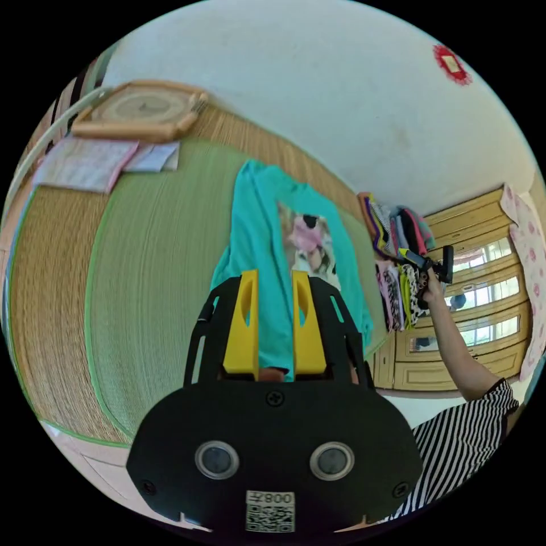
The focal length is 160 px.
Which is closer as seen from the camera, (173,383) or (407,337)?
(173,383)

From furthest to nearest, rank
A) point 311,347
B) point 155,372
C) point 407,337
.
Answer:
point 407,337 → point 155,372 → point 311,347

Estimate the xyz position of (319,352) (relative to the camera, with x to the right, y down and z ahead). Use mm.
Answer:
(21, 34, 68)

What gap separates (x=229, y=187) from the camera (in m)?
0.381

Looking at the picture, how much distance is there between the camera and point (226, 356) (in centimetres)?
6.6

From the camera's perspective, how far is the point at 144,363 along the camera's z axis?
0.201m

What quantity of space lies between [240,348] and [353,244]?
857mm

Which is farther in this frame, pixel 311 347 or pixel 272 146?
pixel 272 146

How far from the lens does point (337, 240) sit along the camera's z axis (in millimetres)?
653

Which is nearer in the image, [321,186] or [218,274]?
[218,274]

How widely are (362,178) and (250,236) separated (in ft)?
3.677

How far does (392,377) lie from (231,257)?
2.437m

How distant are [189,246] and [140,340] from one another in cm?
20.8

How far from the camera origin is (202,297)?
30.0cm

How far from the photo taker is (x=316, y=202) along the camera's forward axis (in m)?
0.620

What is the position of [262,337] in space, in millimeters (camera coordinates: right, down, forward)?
(-29, 132, 348)

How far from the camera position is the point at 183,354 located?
0.823ft

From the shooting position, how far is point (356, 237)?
2.745ft

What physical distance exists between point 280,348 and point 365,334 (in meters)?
0.501

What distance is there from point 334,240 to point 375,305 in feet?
1.681

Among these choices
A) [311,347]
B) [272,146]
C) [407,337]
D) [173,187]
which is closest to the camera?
[311,347]

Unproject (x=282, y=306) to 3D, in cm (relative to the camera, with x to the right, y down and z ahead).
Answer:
(1.8, 7.0, 40.2)

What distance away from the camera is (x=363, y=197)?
3.536ft
